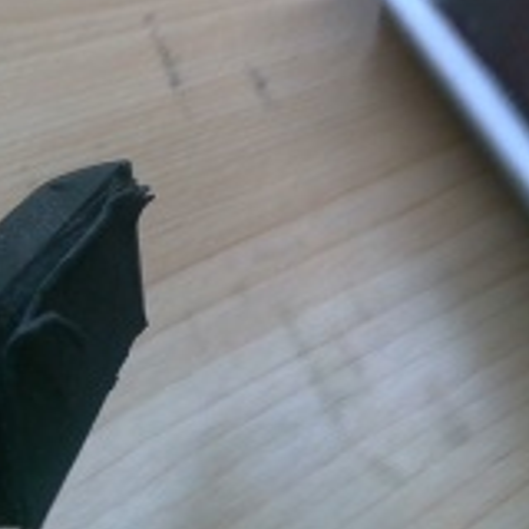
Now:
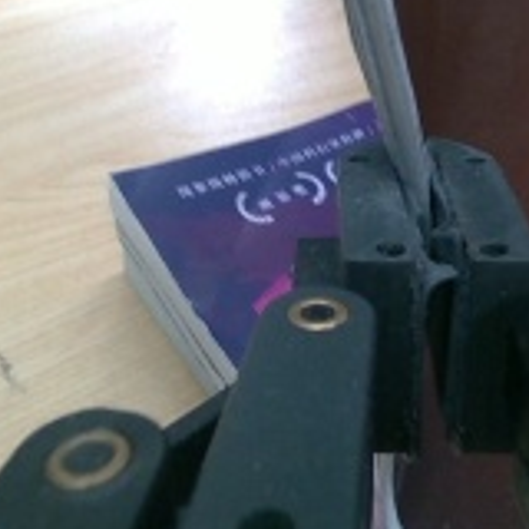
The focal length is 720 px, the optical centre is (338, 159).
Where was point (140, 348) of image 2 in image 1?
[396, 85]
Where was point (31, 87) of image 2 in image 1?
out of view
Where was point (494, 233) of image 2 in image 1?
on the gripper
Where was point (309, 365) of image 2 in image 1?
on the gripper
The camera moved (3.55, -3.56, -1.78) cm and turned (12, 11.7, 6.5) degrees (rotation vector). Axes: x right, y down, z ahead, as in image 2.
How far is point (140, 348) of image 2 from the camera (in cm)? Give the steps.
Match in image 1: (396, 85)
Lens distortion: small
With the camera's turn undone = (396, 85) rotated by (-12, -11.7, -6.5) degrees = (248, 239)
Parallax in y = 239 - 348 = -109 px
Pixels from centre = 239 - 159 = 80 px
Depth = (focal length · move down - pixels from centre · move ahead) / parallax = (720 · (-3.56) - 80 · (-1.78)) / (-109) = (-2563.2 - (-142.4)) / (-109) = -2420.8 / (-109) = 22.2 cm
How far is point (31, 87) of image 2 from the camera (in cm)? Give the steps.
Match in image 1: out of view, so can't triangulate
Estimated depth ≈ 30.3 cm
